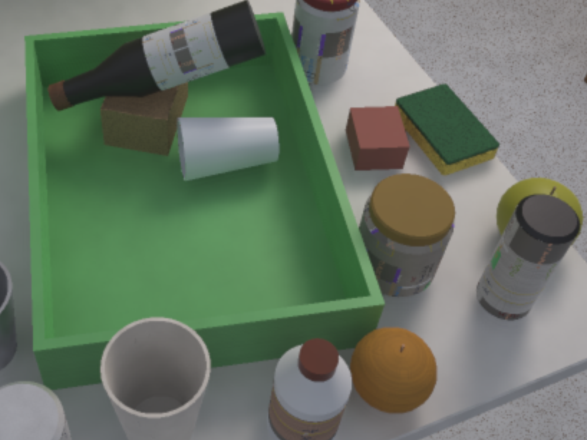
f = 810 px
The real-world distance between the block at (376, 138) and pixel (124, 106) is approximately 27 cm.
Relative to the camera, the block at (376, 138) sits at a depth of 89 cm.
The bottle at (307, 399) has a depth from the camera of 63 cm.
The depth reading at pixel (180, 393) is 71 cm.
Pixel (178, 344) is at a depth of 66 cm.
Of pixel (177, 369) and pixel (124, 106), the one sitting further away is pixel (124, 106).
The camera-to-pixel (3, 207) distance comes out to 83 cm.
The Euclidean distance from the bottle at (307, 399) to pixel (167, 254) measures 25 cm.
